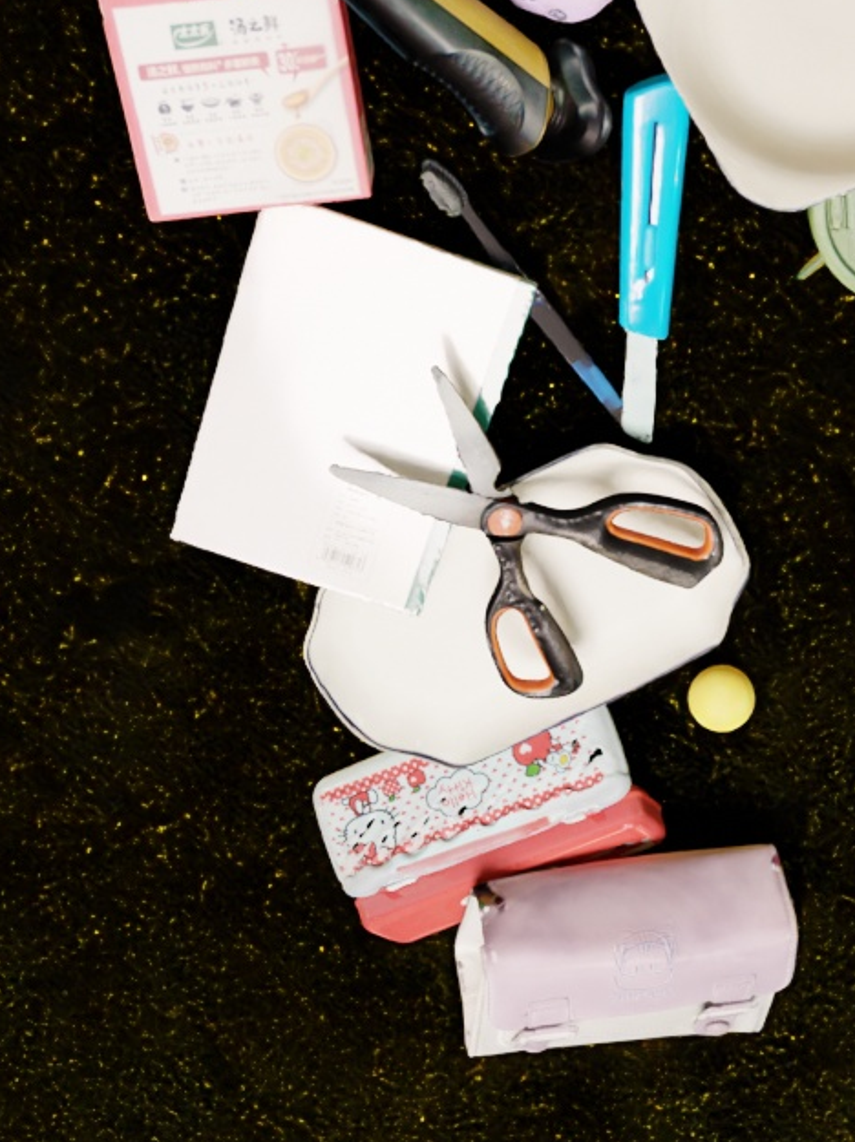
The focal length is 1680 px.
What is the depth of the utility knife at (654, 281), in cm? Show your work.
Edge pixels: (656, 77), (650, 441)
Physical size across the line of sight ≈ 19.4 cm
Size in the image = sqrt((656 - 650)^2 + (441 - 77)^2) = 364 px
Depth = focal length * physical size / size in the image = 1680 * 19.4 / 364 = 89.5 cm
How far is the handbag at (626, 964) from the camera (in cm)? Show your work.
Edge pixels: (456, 966), (798, 934)
Physical size across the line of sight ≈ 21.8 cm
Size in the image = sqrt((798 - 456)^2 + (966 - 934)^2) = 343 px
Depth = focal length * physical size / size in the image = 1680 * 21.8 / 343 = 106.8 cm
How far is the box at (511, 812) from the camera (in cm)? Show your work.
Edge pixels: (334, 874), (624, 754)
Physical size across the line of sight ≈ 20.1 cm
Size in the image = sqrt((624 - 334)^2 + (874 - 754)^2) = 314 px
Depth = focal length * physical size / size in the image = 1680 * 20.1 / 314 = 107.5 cm
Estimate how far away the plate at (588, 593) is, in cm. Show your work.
Edge pixels: (330, 708), (728, 509)
Physical size across the line of sight ≈ 26.3 cm
Size in the image = sqrt((728 - 330)^2 + (708 - 509)^2) = 445 px
Depth = focal length * physical size / size in the image = 1680 * 26.3 / 445 = 99.3 cm
